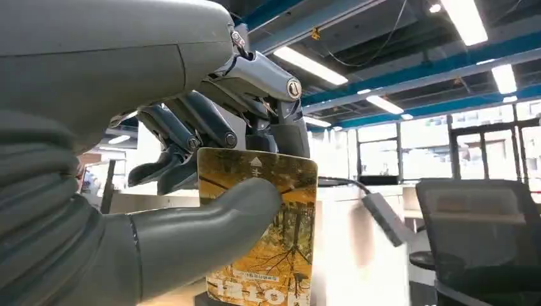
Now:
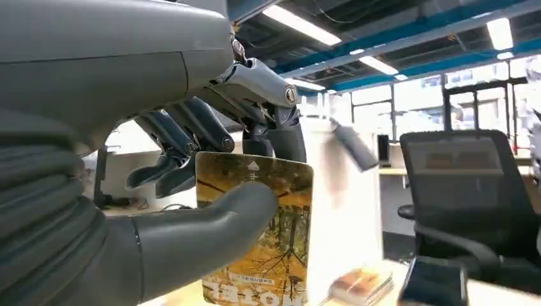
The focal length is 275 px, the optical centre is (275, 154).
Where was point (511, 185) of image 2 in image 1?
[535, 237]
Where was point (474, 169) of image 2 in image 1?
[492, 219]
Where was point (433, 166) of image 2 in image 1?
[448, 214]
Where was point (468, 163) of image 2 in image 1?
[485, 212]
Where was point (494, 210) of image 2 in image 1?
[518, 265]
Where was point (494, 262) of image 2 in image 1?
out of view
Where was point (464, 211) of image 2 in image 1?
[484, 265]
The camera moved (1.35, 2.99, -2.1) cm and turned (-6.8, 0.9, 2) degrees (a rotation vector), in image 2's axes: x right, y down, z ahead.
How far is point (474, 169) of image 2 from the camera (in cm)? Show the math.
Same point in image 1: (492, 219)
Lens distortion: small
Without the rotation = (492, 219) rotated by (6.8, -0.9, -2) degrees = (483, 178)
Parallax in x = 483 − 474 = 9 px, too small to triangulate
Depth by eye ≈ 95.5 cm
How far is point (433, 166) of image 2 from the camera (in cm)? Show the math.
Same point in image 1: (448, 214)
Lens distortion: small
Without the rotation = (448, 214) rotated by (6.8, -0.9, -2) degrees = (441, 174)
Parallax in x = 441 − 433 = 8 px, too small to triangulate
Depth by eye ≈ 96.1 cm
